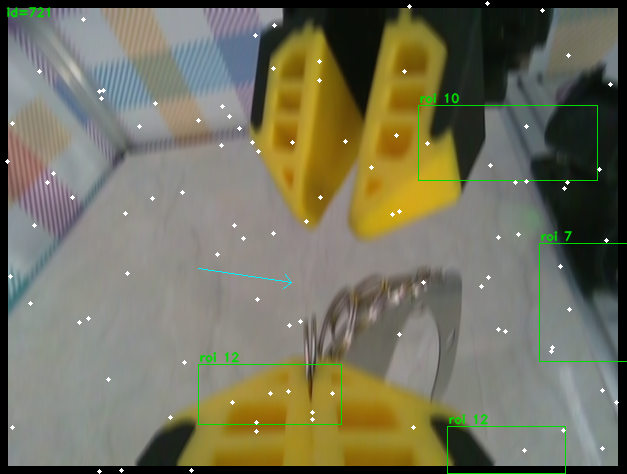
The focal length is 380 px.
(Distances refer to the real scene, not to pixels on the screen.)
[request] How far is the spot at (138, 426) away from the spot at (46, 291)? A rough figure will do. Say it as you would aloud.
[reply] Two hundred ninety-eight millimetres
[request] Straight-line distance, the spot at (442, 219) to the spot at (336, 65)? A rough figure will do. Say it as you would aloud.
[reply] Three hundred fifty-eight millimetres
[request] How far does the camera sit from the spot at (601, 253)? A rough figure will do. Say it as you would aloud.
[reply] Three hundred fifty millimetres
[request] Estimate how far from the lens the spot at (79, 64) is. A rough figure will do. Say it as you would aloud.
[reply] Six hundred eighty-nine millimetres
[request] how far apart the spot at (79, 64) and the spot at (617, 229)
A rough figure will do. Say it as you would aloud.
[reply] Eight hundred fifty-four millimetres
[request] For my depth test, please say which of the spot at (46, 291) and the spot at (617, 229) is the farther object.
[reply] The spot at (46, 291)
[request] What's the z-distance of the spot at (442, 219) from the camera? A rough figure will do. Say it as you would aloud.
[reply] Four hundred fifty-two millimetres
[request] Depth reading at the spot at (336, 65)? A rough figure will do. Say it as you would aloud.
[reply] One hundred thirty-one millimetres
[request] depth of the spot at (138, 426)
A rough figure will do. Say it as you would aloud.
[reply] Three hundred seventy-one millimetres
